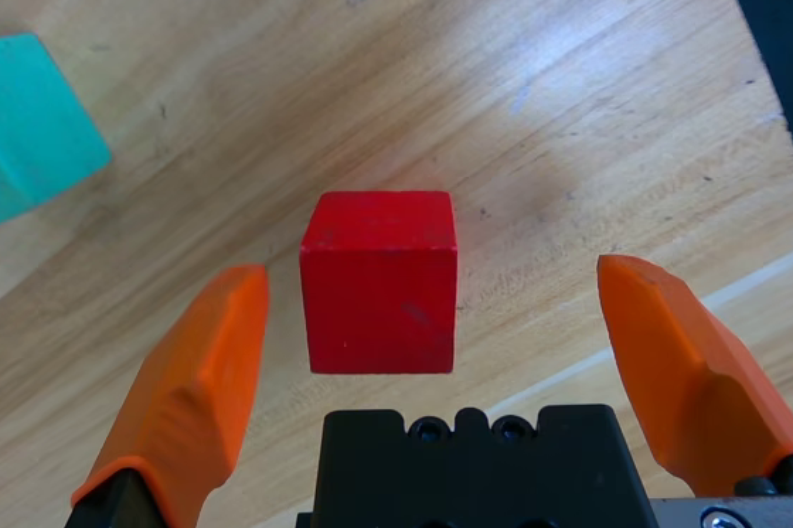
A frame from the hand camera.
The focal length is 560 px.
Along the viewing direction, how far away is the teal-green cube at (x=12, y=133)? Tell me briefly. Depth: 0.136 m.
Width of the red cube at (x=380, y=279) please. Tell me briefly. Best guess: 0.039 m.
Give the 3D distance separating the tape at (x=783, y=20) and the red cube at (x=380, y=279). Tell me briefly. 0.129 m or so.
